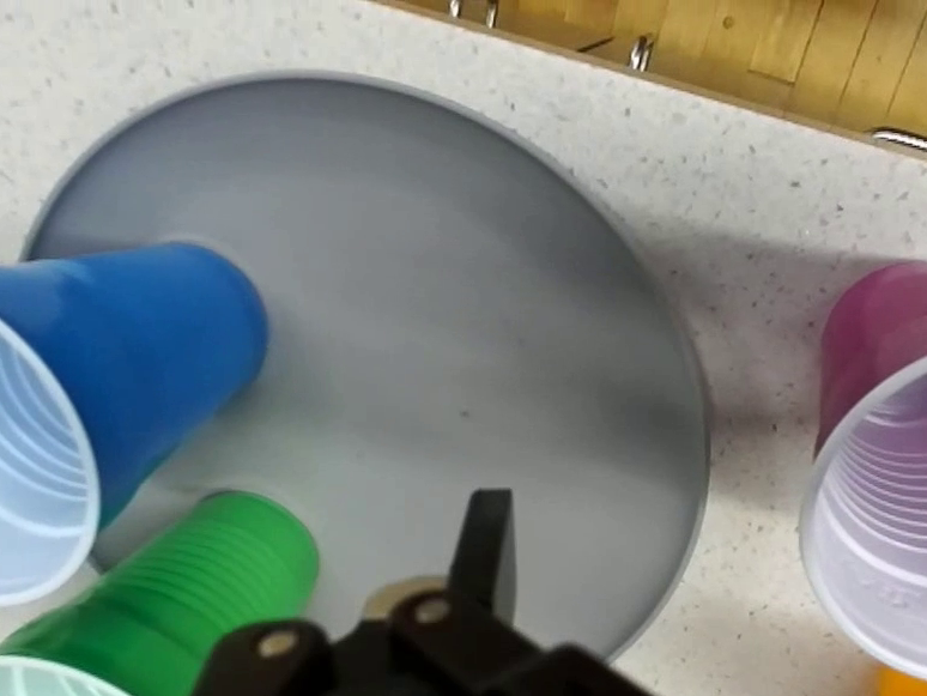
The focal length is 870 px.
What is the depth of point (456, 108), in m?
0.269
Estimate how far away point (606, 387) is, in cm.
31.3
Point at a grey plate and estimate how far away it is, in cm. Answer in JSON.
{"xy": [484, 367], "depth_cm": 31.8}
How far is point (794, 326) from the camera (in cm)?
30.2
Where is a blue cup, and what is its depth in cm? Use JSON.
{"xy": [26, 423], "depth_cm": 28.2}
